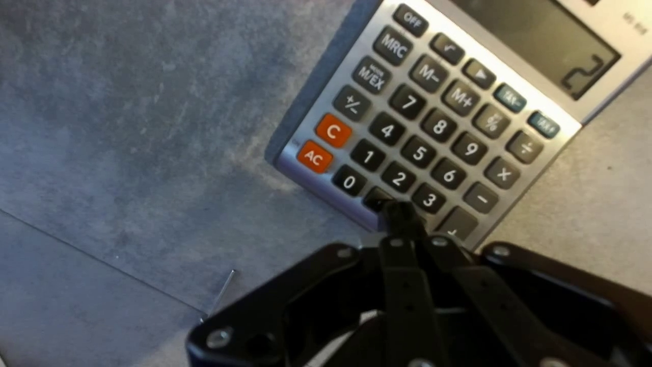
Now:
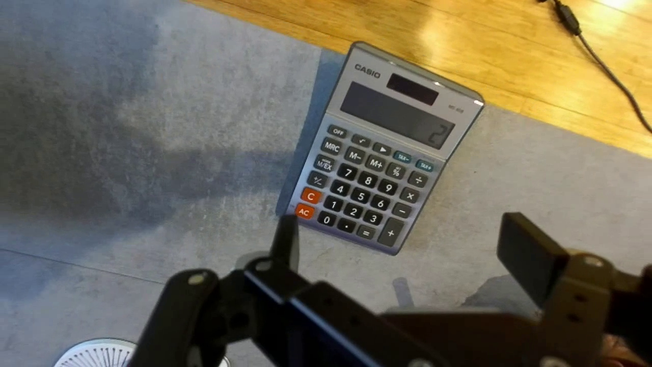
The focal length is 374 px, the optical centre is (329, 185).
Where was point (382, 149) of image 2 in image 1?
[479, 73]
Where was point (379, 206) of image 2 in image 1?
[445, 179]
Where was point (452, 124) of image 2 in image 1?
[616, 56]
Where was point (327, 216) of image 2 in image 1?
[351, 175]
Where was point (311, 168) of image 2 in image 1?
[347, 80]
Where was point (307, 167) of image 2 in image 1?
[340, 77]
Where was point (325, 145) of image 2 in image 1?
[382, 39]
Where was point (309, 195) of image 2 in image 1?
[331, 130]
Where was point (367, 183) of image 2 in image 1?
[435, 132]
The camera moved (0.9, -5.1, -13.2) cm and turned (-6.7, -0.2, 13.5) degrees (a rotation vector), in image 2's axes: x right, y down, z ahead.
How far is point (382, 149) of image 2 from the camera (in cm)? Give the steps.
Match in image 1: (479, 73)
Lens distortion: small
With the camera's turn undone = (479, 73) rotated by (6.7, 0.2, -13.5) degrees = (451, -11)
Disparity in y = -11 - 149 = -160 px
Pixels from centre = -11 - 185 = -196 px
Depth = (focal length · move down - pixels from centre · move ahead) / disparity = (374 · (-5.1) - (-196) · (-13.2)) / (-160) = (-1907.4 - 2587.2) / (-160) = -4494.6 / (-160) = 28.1 cm
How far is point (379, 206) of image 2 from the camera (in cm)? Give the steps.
Match in image 1: (445, 179)
Lens distortion: small
With the camera's turn undone = (445, 179) rotated by (6.7, 0.2, -13.5) degrees = (438, 108)
Disparity in y = 108 - 206 = -98 px
Pixels from centre = 108 - 185 = -77 px
Depth = (focal length · move down - pixels from centre · move ahead) / disparity = (374 · (-5.1) - (-77) · (-13.2)) / (-98) = (-1907.4 - 1016.4) / (-98) = -2923.8 / (-98) = 29.8 cm
